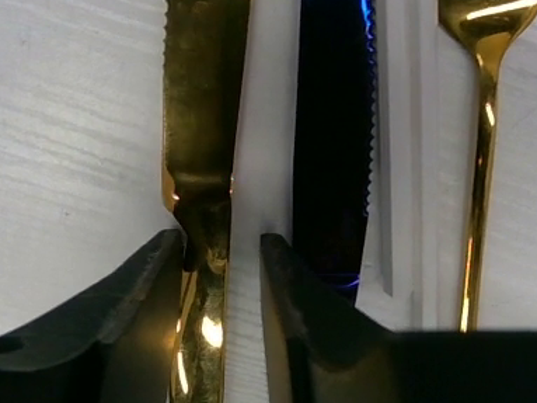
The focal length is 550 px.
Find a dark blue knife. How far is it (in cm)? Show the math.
Location: (335, 80)
Opposite edges: (299, 67), (374, 71)
Apparent span = sqrt((374 - 299)^2 + (71 - 67)^2) = 75 px
Actual span: about 1.8 cm
Depth = focal length * actual span / apparent span = 550 * 1.8 / 75 = 13.2 cm
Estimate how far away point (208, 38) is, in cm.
12.5
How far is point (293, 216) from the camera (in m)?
0.144
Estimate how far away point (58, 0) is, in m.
0.126
